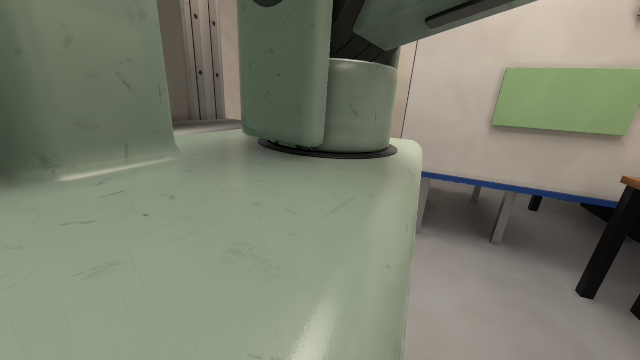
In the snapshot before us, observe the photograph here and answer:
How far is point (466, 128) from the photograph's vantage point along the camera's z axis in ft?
5.509

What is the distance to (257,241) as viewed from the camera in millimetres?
77

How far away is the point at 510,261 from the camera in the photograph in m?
1.757

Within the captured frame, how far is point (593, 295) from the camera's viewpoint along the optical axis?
1428 millimetres

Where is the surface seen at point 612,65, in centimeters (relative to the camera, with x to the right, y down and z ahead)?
(162.3, -63.5, 132.9)

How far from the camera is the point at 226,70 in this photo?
394.4cm

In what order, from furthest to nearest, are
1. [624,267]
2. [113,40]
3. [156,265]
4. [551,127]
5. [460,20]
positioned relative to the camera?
[624,267] > [551,127] > [460,20] > [113,40] > [156,265]

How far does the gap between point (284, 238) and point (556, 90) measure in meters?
2.030

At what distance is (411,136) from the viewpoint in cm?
183.4

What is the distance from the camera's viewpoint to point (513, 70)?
58.13 inches

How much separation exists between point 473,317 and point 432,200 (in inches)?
67.44

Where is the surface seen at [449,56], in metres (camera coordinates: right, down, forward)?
(0.870, -0.829, 1.609)

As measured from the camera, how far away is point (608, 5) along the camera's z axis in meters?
1.278

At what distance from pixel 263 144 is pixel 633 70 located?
6.907ft

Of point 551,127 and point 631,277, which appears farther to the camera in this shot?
point 631,277

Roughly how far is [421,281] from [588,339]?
0.771 meters

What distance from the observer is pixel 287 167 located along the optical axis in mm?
161

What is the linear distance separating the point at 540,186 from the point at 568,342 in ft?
2.973

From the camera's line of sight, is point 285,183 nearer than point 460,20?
Yes

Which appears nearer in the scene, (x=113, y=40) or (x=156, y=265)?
(x=156, y=265)

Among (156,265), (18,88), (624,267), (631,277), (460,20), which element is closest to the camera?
(156,265)

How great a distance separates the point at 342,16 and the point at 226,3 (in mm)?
4645

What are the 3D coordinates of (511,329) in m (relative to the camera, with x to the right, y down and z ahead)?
(0.963, 0.752, 1.204)
